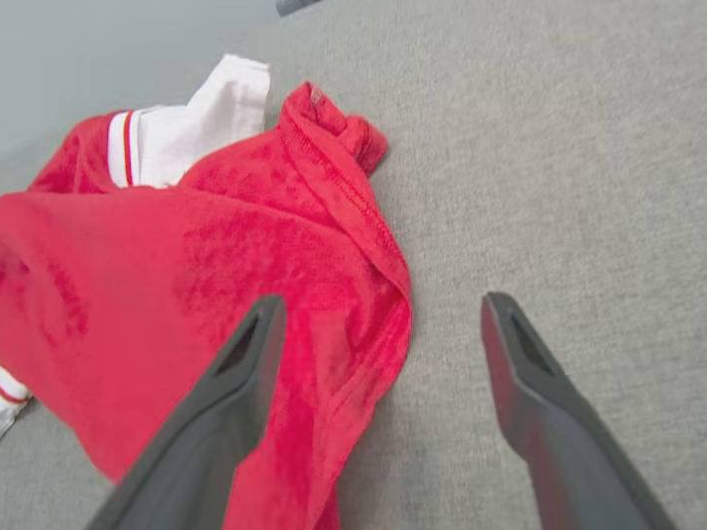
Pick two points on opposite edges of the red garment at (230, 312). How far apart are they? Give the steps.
True size ≈ 20.5 cm
Opposite edges: (102, 470), (377, 131)
Apparent size = √((377 - 102)² + (470 - 131)²) = 437 px
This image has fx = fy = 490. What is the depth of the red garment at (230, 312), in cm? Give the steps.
Depth = focal length · true size / apparent size = 490 · 20.5 / 437 = 23.0 cm
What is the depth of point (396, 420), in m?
0.194
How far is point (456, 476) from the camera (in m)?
0.177
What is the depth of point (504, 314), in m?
0.098
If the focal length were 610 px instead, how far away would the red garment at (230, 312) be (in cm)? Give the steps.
Depth = focal length · true size / apparent size = 610 · 20.5 / 437 = 28.6 cm
